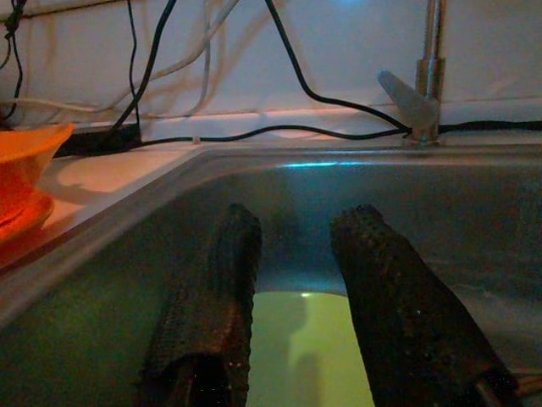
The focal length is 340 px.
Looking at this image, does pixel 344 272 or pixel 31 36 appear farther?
pixel 31 36

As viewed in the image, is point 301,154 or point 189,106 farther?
point 189,106

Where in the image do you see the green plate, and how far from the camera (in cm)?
(291, 339), 28.1 cm

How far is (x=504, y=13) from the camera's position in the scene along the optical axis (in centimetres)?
34.4

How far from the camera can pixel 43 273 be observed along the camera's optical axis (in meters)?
0.204

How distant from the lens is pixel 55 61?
509 millimetres

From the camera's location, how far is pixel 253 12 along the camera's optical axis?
399mm

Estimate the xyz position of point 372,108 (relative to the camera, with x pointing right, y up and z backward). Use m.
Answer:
(0.117, 0.102, -0.385)

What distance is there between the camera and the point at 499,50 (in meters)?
0.359

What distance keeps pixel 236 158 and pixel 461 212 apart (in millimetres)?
244

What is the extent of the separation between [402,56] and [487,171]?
15.4 centimetres

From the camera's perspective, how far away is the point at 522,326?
1.097ft

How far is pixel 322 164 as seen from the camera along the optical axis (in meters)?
0.363

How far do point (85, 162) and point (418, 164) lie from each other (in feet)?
1.337

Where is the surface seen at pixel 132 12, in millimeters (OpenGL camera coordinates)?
(-177, 243, -441)

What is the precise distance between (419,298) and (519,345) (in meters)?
0.360

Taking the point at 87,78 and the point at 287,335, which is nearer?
the point at 287,335

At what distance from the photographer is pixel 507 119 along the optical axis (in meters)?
0.376
